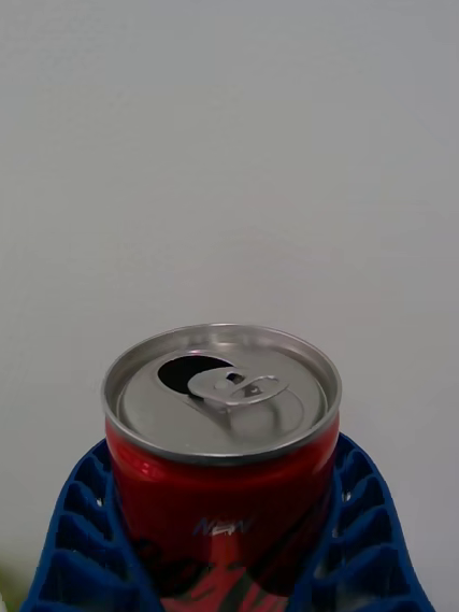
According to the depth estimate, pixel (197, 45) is 16.6 centimetres from the camera.
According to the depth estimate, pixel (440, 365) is 20.8 centimetres from the camera.
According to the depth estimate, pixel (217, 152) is 17.8 centimetres from the camera.
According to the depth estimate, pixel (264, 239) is 19.0 centimetres from the camera.
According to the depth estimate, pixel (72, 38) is 16.7 centimetres from the camera.
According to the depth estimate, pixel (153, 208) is 18.7 centimetres from the camera.
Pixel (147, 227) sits 19.1 centimetres from the camera.
